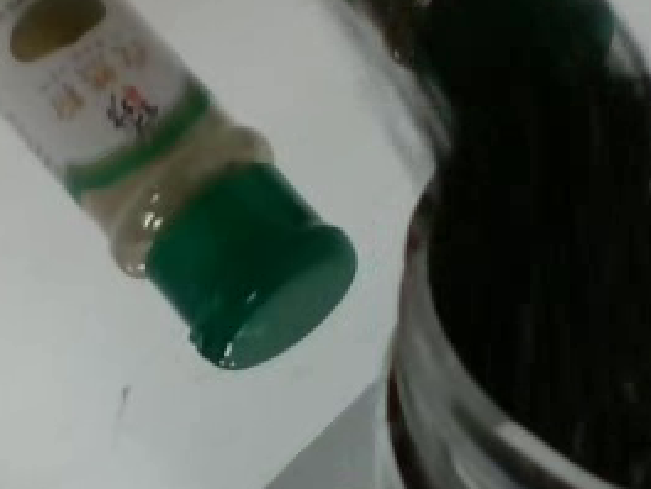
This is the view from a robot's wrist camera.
Between the spot at (122, 16) and the spot at (334, 334), the object deeper in the scene is the spot at (334, 334).
The range from the camera to the spot at (208, 102) is 11.7 inches.
Checking the spot at (240, 228) against the spot at (97, 388), the farther from the camera turns out to be the spot at (97, 388).
The depth of the spot at (371, 324) is 28.4 inches.
The camera sees the spot at (213, 324) at a depth of 11.0 inches.
The distance separating the spot at (334, 334) and the spot at (371, 324) is roughly 1.4 inches.
The spot at (208, 102) and the spot at (122, 16) are 1.0 inches apart.
